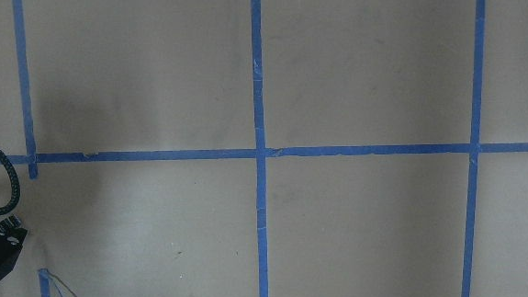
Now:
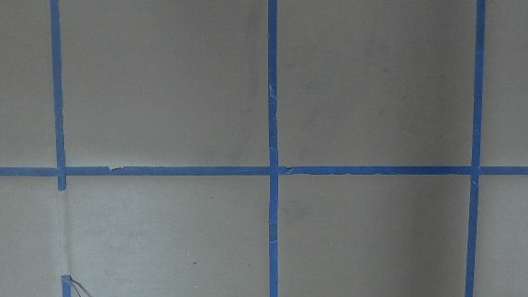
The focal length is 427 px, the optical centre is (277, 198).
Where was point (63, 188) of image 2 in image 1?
[35, 176]
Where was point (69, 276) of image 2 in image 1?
[46, 270]
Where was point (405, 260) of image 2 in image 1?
[400, 244]
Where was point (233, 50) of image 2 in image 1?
[213, 21]
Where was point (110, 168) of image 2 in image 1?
[84, 154]
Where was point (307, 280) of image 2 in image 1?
[298, 268]
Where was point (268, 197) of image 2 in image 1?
[255, 181]
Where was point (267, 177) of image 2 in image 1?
[254, 159]
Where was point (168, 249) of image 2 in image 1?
[150, 239]
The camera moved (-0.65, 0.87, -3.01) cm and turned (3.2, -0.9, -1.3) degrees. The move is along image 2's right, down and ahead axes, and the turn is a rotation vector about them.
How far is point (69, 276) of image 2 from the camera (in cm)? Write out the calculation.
Same point in image 1: (46, 270)
Lens distortion: small
Corrected for the turn = (46, 270) rotated by (-3.2, 0.9, 1.3) degrees = (50, 289)
Shift in x = 50 - 69 = -19 px
Pixels from centre = 50 - 277 = -227 px
Depth = (focal length * move right - pixels from centre * move ahead) / shift = (427 * (-0.65) - (-227) * (-3.01)) / (-19) = (-277.55 - 683.27) / (-19) = -960.82 / (-19) = 50.6 cm
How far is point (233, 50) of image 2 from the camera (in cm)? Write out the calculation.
Same point in image 1: (213, 21)
Lens distortion: small
Corrected for the turn = (213, 21) rotated by (-3.2, 0.9, 1.3) degrees = (225, 47)
Shift in x = 225 - 233 = -8 px, too small to triangulate
Depth ≈ 48.5 cm
